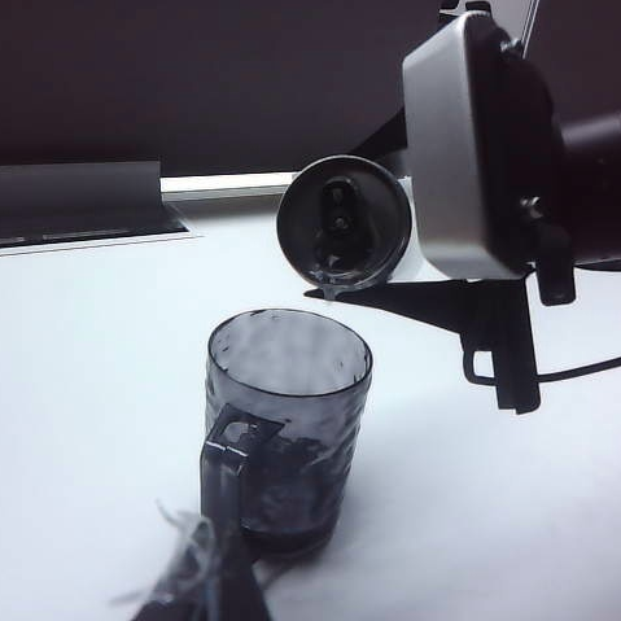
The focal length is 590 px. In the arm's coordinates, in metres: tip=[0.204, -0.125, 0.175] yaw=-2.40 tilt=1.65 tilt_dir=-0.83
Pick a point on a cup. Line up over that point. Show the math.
Cup: at (287, 428)
Going straight down, the gripper lands: below the image
Gap right in the image ≈ 0.017 m
Gap up in the image ≈ 0.131 m
Image right, in the arm's axes = (cos(yaw), sin(yaw)) = (cos(-2.40), sin(-2.40)) = (-0.737, -0.675)
Image up, in the arm's axes = (-sin(yaw), cos(yaw)) = (0.675, -0.737)
Move = gap right × image right + gap up × image up = 0.017 × (-0.737, -0.675) + 0.131 × (0.675, -0.737) = (0.076, -0.108) m
Goal = tip + move = (0.204, -0.125) + (0.076, -0.108) = (0.280, -0.233) m
Distance to move = √(0.076² + (-0.108)²) = 0.132 m
Lined up to begin with (within 0.02 m)? 0.132 ≥ 0.02, so no
